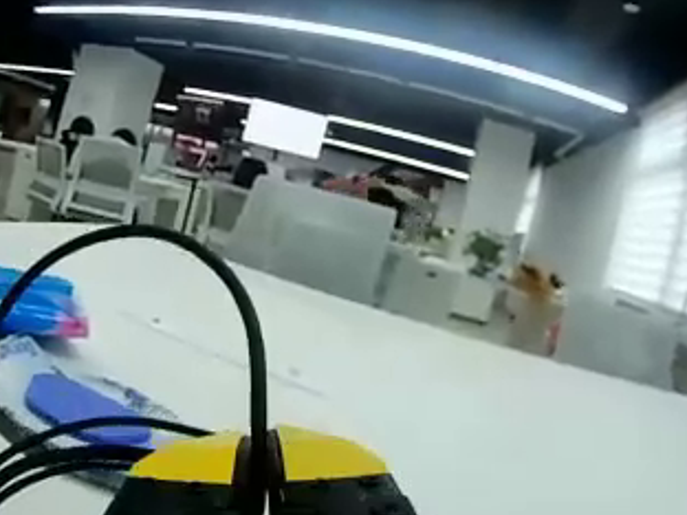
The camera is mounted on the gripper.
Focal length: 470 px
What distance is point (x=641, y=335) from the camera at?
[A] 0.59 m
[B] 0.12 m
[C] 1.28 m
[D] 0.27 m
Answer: [C]
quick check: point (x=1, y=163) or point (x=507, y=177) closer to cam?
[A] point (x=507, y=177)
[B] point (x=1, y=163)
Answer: [B]
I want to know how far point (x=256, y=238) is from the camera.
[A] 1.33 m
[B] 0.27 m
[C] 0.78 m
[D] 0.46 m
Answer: [A]
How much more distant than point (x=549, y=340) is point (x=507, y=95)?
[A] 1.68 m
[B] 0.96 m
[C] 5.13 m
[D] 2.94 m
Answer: [A]
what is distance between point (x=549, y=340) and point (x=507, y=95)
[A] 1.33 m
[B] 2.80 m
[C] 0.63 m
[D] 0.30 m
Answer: [B]
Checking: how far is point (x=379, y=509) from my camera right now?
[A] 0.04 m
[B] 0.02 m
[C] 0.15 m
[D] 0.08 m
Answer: [D]
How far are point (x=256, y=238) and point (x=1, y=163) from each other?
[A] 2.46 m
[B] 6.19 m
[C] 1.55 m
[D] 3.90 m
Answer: [D]
